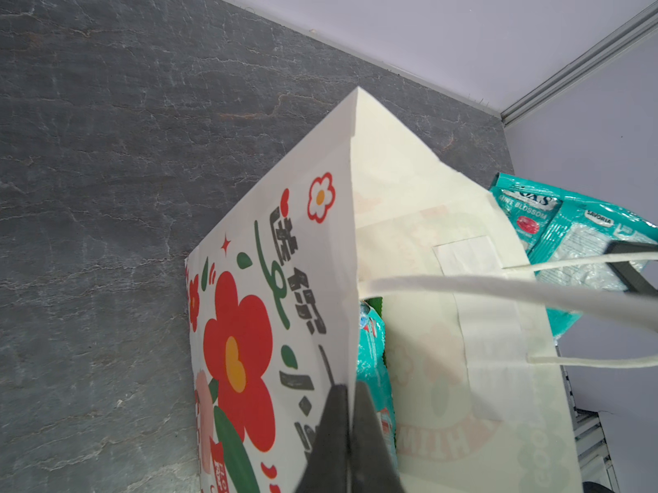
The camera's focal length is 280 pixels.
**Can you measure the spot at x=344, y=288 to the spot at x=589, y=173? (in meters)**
I'd say 0.803 metres.

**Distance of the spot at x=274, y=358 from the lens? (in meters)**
I'd say 0.127 metres.

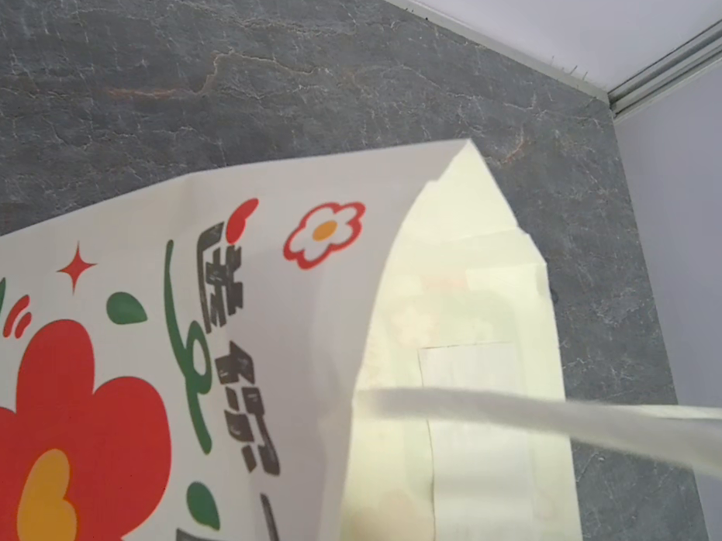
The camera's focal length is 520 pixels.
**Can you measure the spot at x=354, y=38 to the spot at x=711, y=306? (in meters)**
I'd say 0.575 metres.

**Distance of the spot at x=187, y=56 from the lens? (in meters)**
I'd say 0.424 metres.

